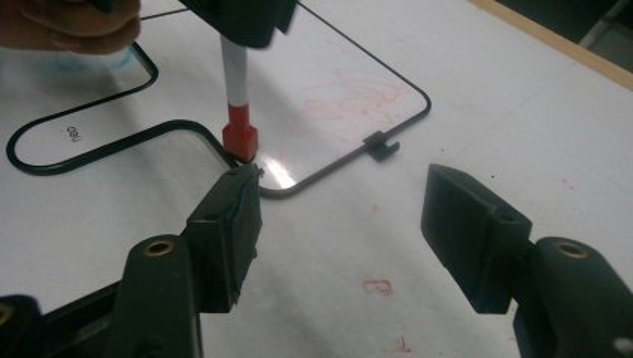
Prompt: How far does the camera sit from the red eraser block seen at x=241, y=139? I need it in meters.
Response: Close to 0.174m.

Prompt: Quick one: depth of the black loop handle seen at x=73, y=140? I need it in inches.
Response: Roughly 7.1in from the viewpoint.

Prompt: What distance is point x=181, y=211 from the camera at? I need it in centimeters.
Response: Its depth is about 16.8cm.

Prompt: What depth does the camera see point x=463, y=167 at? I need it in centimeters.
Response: Approximately 21.8cm.

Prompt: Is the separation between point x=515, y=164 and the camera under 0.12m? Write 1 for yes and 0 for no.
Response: 0

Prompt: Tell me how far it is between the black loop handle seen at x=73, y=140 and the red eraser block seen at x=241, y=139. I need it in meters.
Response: 0.096m

